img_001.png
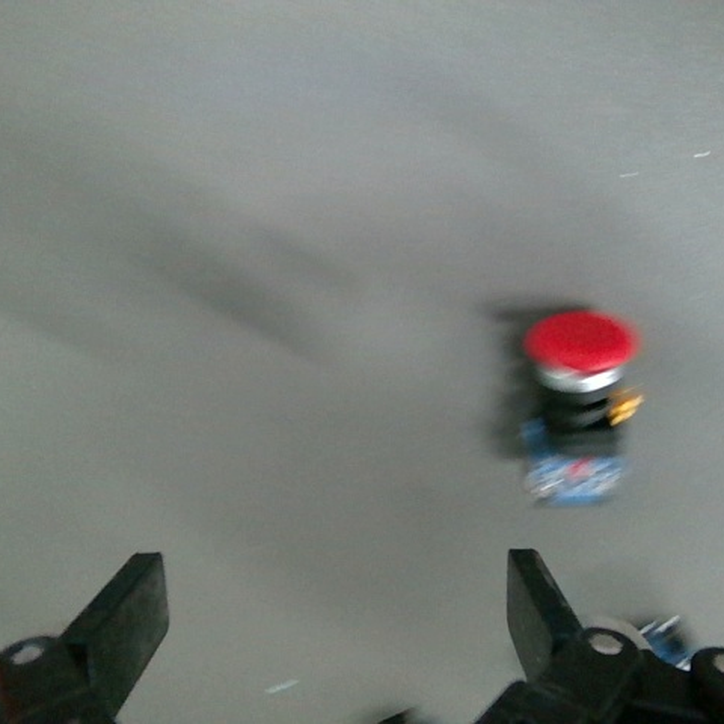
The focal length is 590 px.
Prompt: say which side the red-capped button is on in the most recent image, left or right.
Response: right

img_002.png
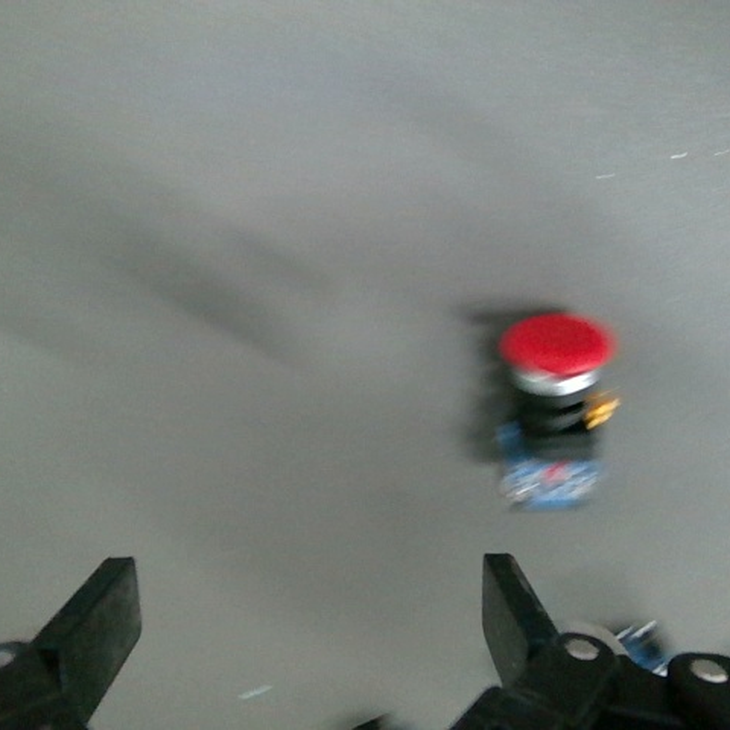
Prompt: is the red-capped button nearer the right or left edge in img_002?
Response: right

